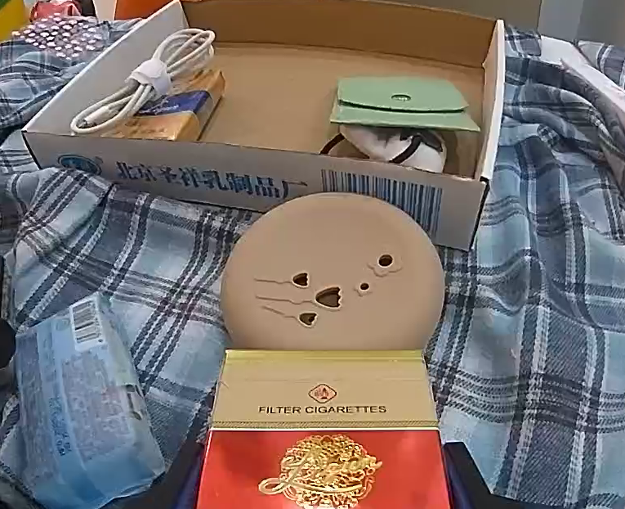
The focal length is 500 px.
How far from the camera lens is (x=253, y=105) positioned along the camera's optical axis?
0.30m

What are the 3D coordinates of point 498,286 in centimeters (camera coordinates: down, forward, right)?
(1.1, 19.1, 7.4)

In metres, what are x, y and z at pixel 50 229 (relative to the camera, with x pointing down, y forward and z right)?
(-0.015, 0.217, -0.125)

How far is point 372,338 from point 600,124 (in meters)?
0.19

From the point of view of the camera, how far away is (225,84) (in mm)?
319

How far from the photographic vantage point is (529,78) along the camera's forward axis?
304 millimetres

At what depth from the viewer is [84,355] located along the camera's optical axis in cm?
15.6

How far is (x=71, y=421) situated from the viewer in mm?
138

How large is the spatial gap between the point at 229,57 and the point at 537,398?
0.31m

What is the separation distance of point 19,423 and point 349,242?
14.0cm

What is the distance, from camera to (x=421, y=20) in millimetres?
310

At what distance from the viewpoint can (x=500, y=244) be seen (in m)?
0.20

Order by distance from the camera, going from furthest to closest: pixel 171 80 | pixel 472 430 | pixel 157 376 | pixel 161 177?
pixel 171 80 → pixel 161 177 → pixel 157 376 → pixel 472 430

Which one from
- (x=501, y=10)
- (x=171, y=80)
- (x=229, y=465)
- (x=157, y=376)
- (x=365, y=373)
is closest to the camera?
(x=229, y=465)

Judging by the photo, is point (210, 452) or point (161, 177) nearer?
point (210, 452)

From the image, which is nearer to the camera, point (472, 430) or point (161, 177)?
point (472, 430)

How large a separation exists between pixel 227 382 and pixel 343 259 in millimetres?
74

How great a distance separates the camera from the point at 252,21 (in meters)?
0.35

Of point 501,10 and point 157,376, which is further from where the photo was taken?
point 501,10

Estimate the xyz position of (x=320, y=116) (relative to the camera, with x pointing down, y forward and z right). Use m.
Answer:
(-0.081, 0.286, 0.004)

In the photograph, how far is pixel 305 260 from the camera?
7.18 inches

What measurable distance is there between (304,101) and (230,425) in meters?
0.23
